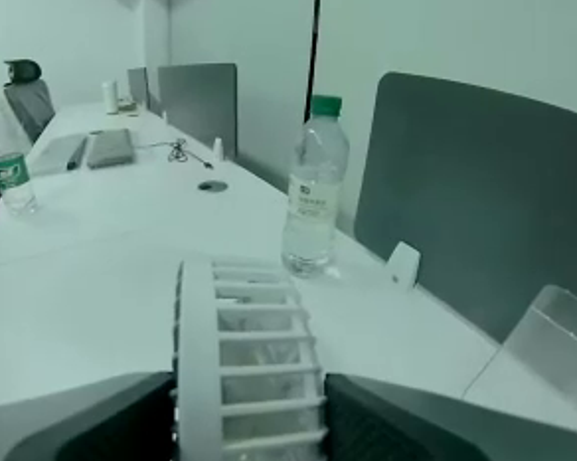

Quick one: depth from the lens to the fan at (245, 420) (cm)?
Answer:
7.7cm
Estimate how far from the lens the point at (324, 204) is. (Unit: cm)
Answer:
33.8cm
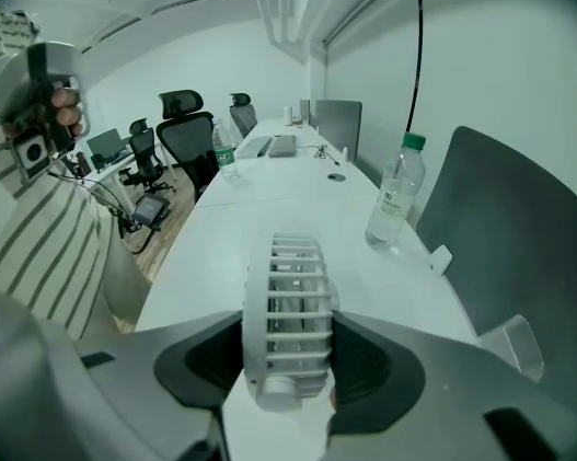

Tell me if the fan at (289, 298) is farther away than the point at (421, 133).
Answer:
No
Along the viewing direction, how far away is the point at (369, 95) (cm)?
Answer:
83.8cm
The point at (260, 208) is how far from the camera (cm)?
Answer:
44.6cm
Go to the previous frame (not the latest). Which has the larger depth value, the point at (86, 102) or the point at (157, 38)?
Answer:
The point at (86, 102)
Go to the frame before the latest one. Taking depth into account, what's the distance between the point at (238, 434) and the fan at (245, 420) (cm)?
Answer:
0.5cm
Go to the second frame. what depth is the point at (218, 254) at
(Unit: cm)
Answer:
33.1cm
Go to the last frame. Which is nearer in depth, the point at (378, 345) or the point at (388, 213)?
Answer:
The point at (378, 345)
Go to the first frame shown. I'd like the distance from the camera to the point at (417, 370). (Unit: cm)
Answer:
27.5cm
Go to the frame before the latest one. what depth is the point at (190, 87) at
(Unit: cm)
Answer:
86.8cm
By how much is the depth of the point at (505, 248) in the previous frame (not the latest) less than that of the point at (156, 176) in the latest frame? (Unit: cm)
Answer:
165.4cm
